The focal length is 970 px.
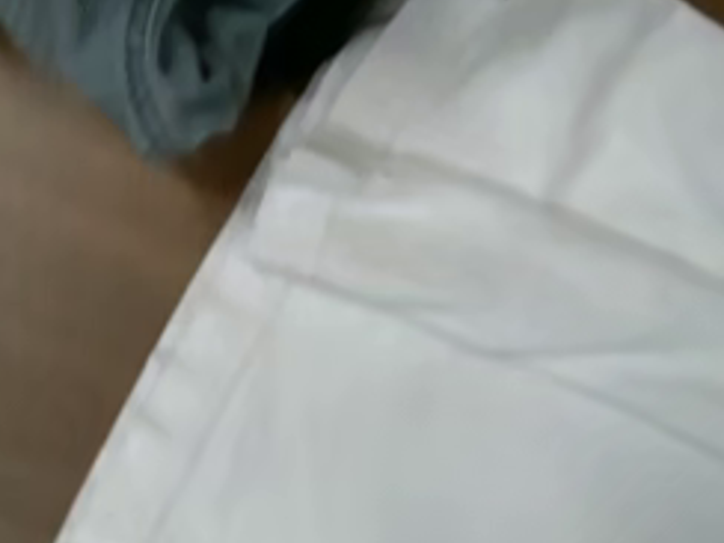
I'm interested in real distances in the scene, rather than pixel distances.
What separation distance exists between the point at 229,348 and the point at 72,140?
0.09m

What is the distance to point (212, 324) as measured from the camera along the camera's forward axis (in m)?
0.34

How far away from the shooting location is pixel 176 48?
0.28 m

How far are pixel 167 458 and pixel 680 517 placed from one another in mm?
188

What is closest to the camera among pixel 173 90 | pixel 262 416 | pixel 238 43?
pixel 173 90

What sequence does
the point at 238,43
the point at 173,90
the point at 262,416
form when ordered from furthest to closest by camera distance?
the point at 262,416, the point at 238,43, the point at 173,90

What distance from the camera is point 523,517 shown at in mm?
344

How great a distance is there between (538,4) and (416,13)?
1.74 inches

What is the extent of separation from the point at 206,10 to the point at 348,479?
164 millimetres

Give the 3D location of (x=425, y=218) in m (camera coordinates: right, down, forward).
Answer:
(0.023, -0.019, 0.345)

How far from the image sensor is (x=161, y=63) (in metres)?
0.28

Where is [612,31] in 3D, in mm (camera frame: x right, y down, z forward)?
(90, -86, 353)

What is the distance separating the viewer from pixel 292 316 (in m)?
0.34

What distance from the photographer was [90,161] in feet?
1.10

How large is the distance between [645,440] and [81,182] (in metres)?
0.22

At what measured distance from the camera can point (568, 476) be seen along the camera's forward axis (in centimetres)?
34.5

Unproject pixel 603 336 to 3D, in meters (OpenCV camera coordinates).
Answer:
(0.088, 0.024, 0.348)

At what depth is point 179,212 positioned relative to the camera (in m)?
0.34

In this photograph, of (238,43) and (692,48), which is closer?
(238,43)

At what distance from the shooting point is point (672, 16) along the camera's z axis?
355 millimetres

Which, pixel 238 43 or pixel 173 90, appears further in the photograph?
pixel 238 43

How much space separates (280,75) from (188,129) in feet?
0.21
